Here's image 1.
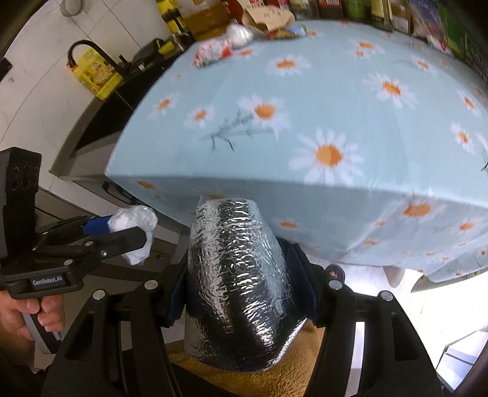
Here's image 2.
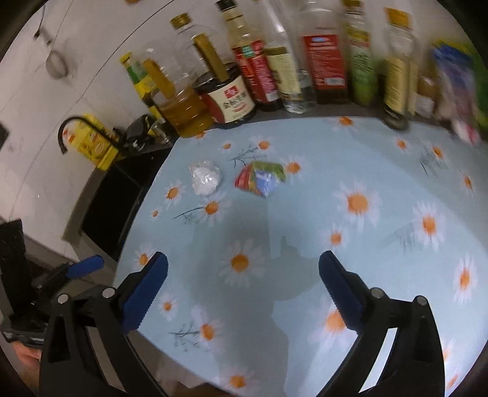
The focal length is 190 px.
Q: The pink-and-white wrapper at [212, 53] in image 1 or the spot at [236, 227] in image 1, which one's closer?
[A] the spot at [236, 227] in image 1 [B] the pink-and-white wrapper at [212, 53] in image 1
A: A
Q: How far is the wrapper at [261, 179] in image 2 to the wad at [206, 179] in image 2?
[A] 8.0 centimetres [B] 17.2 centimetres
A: A
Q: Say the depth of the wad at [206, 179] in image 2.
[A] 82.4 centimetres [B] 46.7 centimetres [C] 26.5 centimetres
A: C
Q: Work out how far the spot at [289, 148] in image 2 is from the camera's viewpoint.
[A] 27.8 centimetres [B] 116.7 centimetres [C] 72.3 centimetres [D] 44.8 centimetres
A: A
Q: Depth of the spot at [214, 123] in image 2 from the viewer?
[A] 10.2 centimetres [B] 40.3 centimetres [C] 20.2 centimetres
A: B
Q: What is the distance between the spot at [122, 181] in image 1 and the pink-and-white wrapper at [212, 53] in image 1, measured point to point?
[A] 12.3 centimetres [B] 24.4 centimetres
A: B
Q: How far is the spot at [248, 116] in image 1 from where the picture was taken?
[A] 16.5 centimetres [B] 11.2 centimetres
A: A
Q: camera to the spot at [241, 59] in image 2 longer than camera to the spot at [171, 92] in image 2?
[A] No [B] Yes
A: A
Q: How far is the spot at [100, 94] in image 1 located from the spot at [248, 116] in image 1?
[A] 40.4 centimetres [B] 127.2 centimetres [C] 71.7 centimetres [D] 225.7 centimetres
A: C
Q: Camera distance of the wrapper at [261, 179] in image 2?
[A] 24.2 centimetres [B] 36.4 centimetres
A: A
